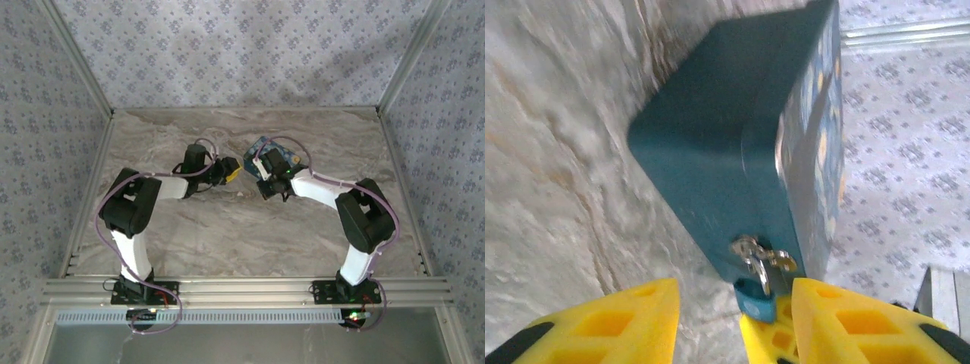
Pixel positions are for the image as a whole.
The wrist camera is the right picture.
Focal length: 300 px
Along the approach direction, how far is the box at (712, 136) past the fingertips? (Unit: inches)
1.6

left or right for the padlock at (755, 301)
right

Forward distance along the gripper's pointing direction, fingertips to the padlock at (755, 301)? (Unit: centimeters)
5.4

